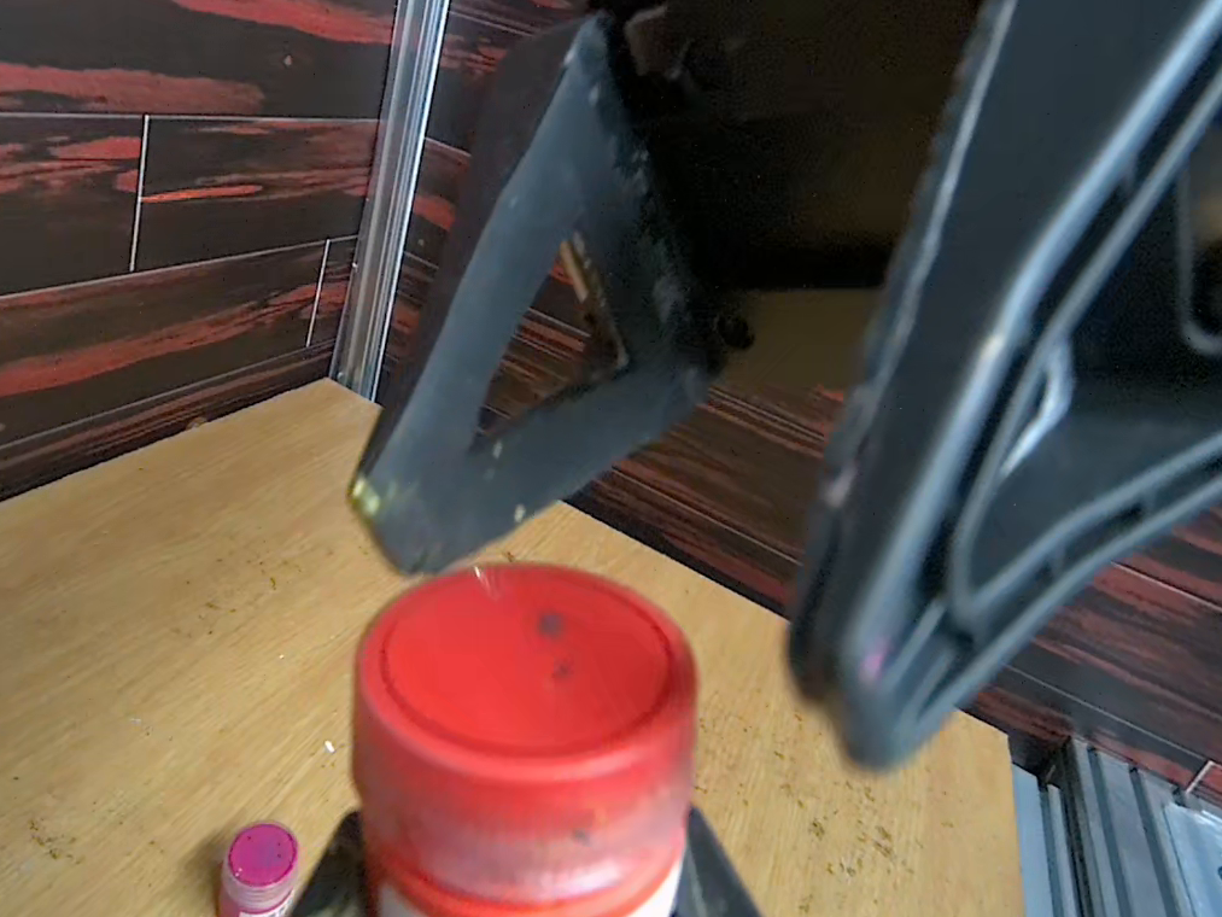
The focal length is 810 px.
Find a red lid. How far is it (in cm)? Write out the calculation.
Pixel: (489, 728)
Edges: (355, 728), (692, 740)
Apparent size = sqrt((692 - 355)^2 + (740 - 728)^2) = 337 px
Actual size: about 2.9 cm
Distance from the camera = focal length * actual size / apparent size = 810 * 2.9 / 337 = 7.0 cm
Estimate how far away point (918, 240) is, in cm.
7.5
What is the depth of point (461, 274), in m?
0.11
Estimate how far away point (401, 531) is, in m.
0.10
